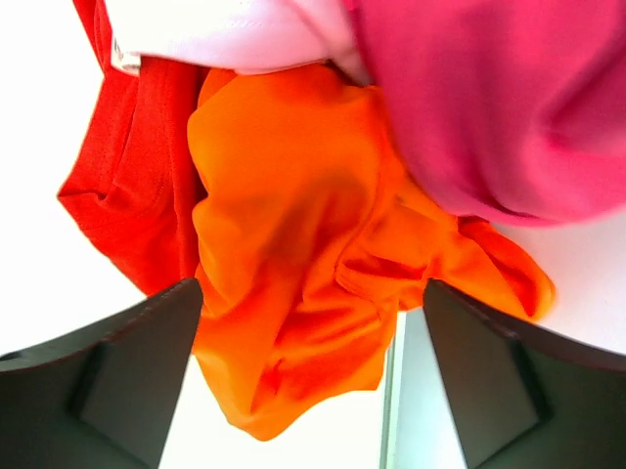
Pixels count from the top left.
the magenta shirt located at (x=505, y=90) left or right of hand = right
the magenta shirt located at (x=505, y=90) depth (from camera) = 10.8 centimetres
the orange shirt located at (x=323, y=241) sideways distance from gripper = right 0.6 centimetres
